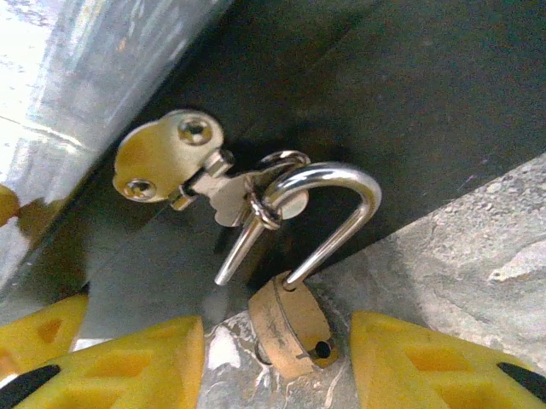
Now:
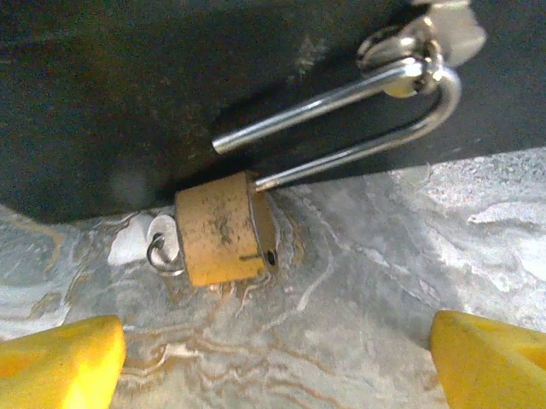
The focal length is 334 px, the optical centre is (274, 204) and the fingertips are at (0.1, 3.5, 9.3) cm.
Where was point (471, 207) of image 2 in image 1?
[491, 259]
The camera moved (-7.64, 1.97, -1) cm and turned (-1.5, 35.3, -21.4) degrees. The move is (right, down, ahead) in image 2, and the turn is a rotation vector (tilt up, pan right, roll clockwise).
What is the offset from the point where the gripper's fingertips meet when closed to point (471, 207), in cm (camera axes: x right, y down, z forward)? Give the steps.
Same point in image 1: (491, 259)
Lens distortion: small
With the camera's turn undone = (491, 259) rotated by (1.5, -35.3, 21.4) degrees = (237, 271)
Disparity in x = 237 − 471 = -234 px
Pixels from centre = 237 − 274 = -37 px
Depth = (focal length × move right − pixels from centre × move ahead) ÷ disparity = (334 × (-7.64) − (-37) × (-1)) ÷ (-234) = (-2551.76 − 37) ÷ (-234) = -2588.76 ÷ (-234) = 11.1 cm
Right of the camera = (x − centre x) × depth ÷ focal length = (471 − 274) × 11.1 ÷ 334 = 6.5 cm
Down from the camera = (y − centre y) × depth ÷ focal length = (207 − 204) × 11.1 ÷ 334 = 0.1 cm
From the fingertips = (right, down, depth) − fingertips = (6.5, 0.1, 11.1) − (0.1, 3.5, 9.3) = (6.4, -3.4, 1.8) cm
Would closing now pinch that exact spot? no
